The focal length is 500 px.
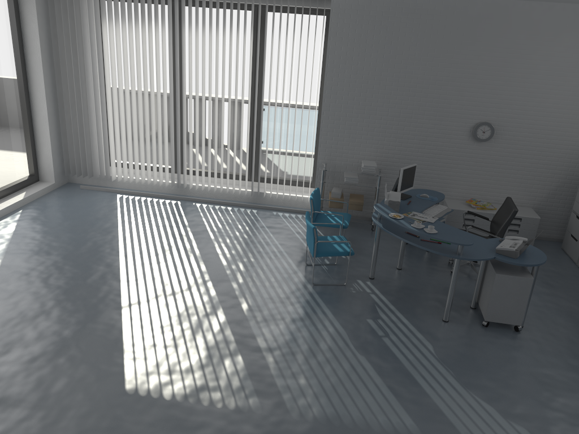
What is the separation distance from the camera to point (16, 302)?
495 cm

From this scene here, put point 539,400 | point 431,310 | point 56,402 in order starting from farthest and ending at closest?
point 431,310
point 539,400
point 56,402

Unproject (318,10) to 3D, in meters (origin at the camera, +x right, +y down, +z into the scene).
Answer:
(0.42, -2.99, 7.25)

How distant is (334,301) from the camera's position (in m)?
5.36

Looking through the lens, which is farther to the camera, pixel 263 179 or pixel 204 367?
pixel 263 179

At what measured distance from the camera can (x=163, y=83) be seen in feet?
24.5

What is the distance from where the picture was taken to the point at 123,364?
13.7 feet

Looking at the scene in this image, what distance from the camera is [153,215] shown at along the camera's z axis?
23.9ft

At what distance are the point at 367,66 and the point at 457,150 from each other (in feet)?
5.75

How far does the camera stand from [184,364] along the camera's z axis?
423 cm

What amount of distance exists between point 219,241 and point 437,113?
351 centimetres

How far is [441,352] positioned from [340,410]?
4.25 feet

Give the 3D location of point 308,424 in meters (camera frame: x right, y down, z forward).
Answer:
(0.14, 1.53, 3.69)

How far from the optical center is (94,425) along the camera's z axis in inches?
139

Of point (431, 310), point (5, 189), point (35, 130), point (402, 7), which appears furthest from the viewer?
point (35, 130)

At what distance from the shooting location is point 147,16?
768 cm

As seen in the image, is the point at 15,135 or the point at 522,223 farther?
the point at 15,135

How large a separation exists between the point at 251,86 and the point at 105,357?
15.9 ft

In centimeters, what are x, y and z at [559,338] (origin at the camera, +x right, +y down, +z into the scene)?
(268, 121, 497)

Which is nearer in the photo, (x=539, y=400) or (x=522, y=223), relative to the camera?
(x=539, y=400)

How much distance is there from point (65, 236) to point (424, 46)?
5.34m

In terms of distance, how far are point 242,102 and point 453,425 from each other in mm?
5290

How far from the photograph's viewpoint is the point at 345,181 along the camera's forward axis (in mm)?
7148
